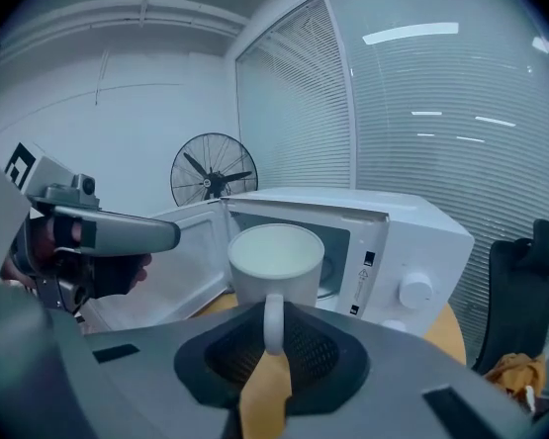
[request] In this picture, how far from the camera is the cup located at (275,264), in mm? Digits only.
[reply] 109
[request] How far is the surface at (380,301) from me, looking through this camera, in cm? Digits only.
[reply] 15.0
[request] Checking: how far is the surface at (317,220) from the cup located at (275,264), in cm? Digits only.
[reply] 13.5
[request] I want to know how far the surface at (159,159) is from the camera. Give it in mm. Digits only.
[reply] 1126
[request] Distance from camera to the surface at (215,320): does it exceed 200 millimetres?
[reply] no
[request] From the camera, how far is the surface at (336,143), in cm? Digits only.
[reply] 73.5
